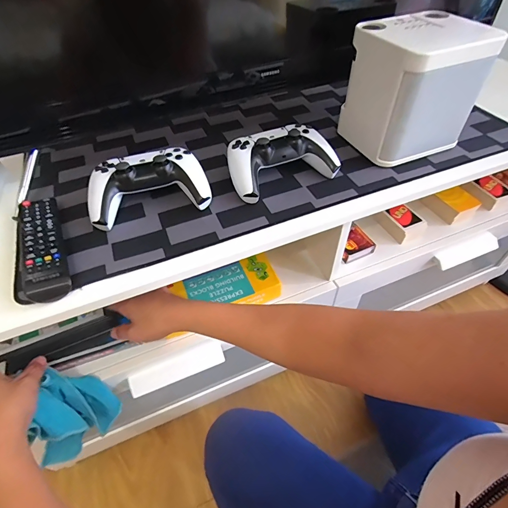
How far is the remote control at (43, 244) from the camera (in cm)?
39.2
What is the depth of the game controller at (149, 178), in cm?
43.9
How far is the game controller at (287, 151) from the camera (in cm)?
47.1
